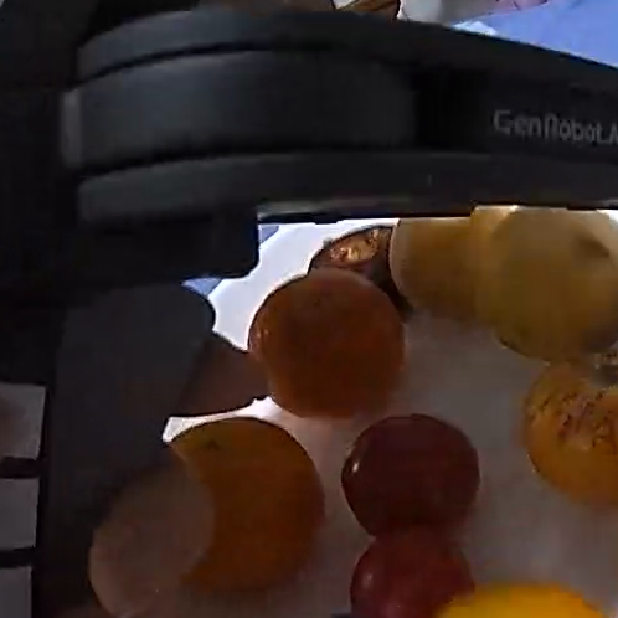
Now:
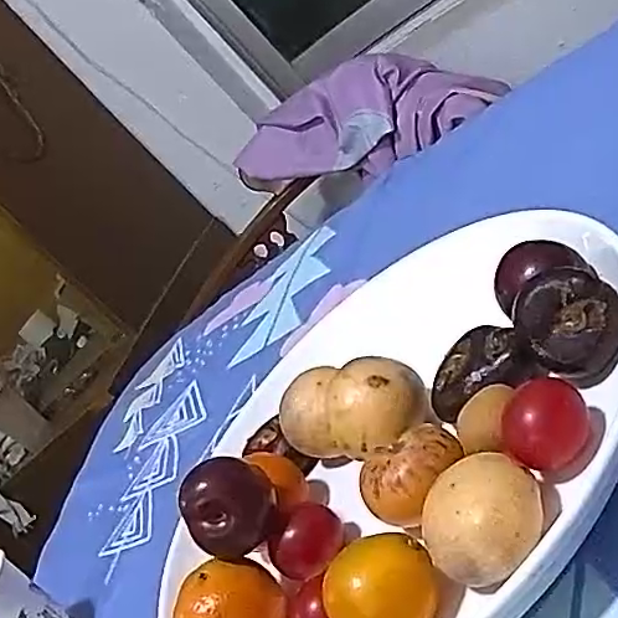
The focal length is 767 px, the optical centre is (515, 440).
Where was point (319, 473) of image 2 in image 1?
[423, 335]
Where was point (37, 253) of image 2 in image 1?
out of view
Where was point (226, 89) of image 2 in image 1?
out of view
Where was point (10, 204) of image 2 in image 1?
out of view
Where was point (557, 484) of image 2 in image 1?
out of view
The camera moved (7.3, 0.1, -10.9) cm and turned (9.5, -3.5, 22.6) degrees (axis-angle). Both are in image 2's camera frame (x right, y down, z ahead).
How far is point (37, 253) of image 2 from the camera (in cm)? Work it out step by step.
In image 1: out of view, so can't triangulate
Depth: about 108.2 cm
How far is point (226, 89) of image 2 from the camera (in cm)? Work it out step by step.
In image 1: out of view, so can't triangulate
Depth: about 131.7 cm
